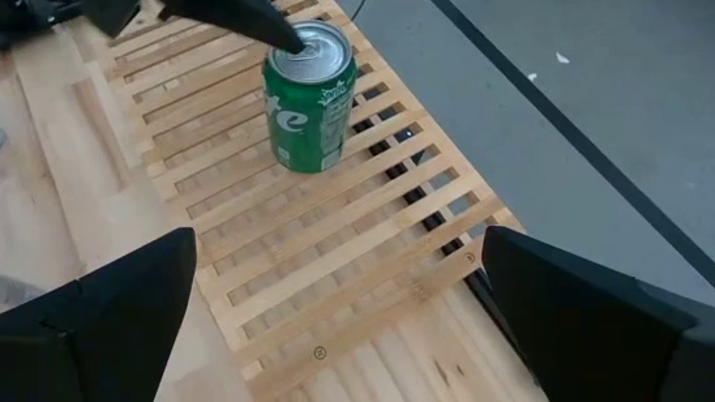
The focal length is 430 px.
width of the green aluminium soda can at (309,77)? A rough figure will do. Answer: About 0.06 meters, judging by the image.
